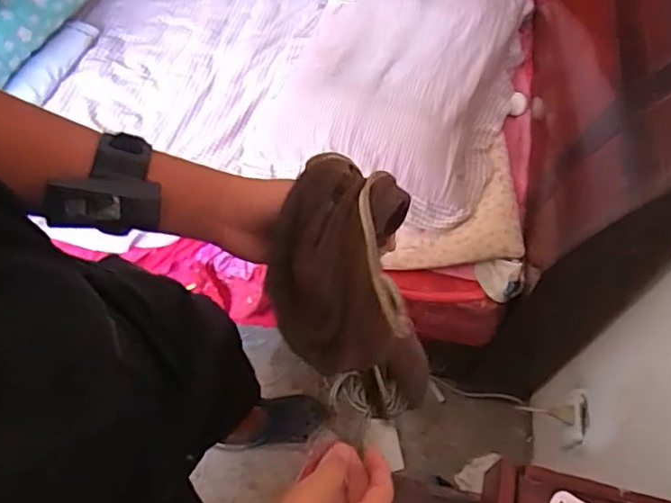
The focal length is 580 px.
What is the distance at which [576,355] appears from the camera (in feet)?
3.267

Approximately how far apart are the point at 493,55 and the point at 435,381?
72.4cm

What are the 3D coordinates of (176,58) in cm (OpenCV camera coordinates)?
(-32.9, -40.6, 119.8)

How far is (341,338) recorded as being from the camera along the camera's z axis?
0.432 m

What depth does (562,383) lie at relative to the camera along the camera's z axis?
101.3 cm

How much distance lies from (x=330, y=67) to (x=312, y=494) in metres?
0.848

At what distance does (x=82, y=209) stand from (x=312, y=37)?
0.926 m

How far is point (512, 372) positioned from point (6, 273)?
0.926 metres

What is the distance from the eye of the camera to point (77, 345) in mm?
489

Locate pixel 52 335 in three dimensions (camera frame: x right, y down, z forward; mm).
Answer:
(-228, 67, 486)

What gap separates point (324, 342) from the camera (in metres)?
0.433

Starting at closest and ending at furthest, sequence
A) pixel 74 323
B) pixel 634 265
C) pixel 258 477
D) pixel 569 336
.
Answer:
pixel 74 323
pixel 634 265
pixel 569 336
pixel 258 477

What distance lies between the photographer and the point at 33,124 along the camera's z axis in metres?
0.409

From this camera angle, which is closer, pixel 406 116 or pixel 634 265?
pixel 634 265

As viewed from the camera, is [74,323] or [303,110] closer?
[74,323]

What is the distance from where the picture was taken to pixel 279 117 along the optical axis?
107.2cm

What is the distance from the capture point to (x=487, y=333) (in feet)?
3.245

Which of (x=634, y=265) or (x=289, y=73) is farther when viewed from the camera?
(x=289, y=73)

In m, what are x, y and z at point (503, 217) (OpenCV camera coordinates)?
(0.287, -0.059, 0.965)

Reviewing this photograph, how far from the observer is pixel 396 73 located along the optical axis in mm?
1046

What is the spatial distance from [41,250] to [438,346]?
2.872ft

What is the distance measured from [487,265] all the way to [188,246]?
504mm

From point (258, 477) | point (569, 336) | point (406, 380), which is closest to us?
point (406, 380)
